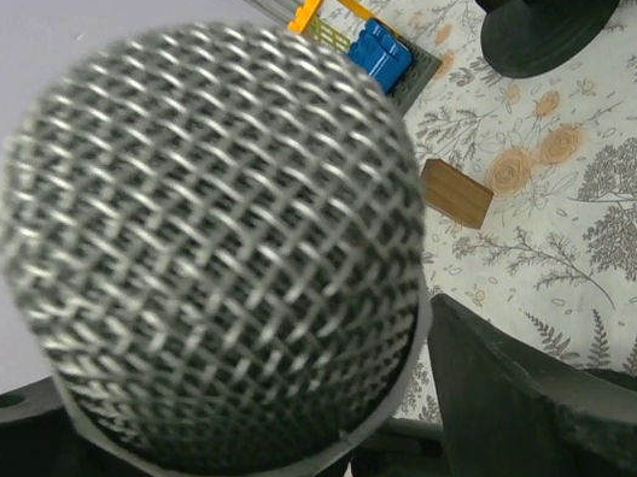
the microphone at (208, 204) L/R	Left.
